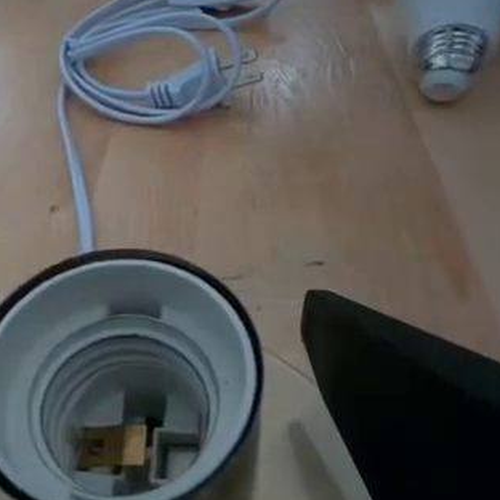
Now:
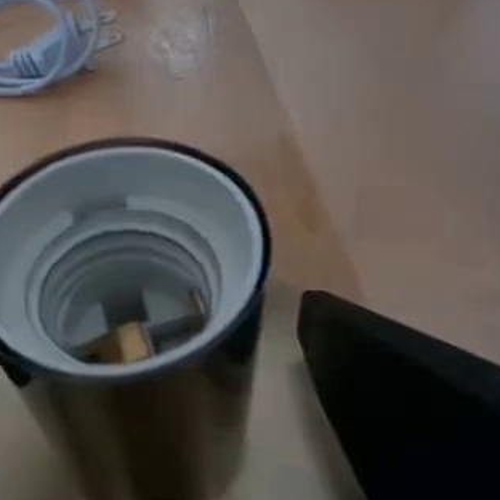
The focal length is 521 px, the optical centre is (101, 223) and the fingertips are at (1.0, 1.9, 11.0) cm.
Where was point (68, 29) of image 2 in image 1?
[209, 64]
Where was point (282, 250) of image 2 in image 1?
[422, 313]
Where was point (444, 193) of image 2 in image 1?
out of view
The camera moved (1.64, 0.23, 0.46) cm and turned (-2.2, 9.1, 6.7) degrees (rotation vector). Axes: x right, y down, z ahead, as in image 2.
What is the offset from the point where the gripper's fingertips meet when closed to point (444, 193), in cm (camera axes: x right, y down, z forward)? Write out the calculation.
In image 1: out of view, so can't triangulate
Depth ~ 16.0 cm
Right of the camera ~ 10.7 cm
Down from the camera ~ -0.9 cm
Offset = (right, down, depth) - fingertips = (10.7, -0.9, 16.0) - (1.0, 1.9, 11.0) = (9.7, -2.8, 5.0) cm
Between the fingers? no
